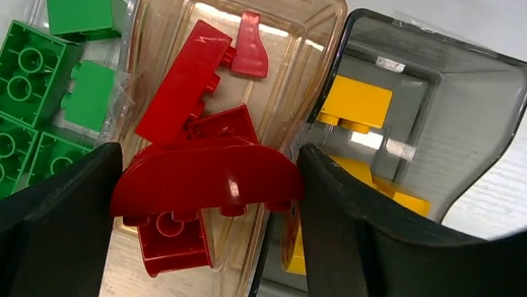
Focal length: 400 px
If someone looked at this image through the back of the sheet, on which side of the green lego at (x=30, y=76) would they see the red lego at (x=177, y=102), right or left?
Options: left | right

left

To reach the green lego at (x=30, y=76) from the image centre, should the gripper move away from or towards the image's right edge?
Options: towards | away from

away from

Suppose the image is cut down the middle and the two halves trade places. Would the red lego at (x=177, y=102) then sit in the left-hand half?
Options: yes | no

no

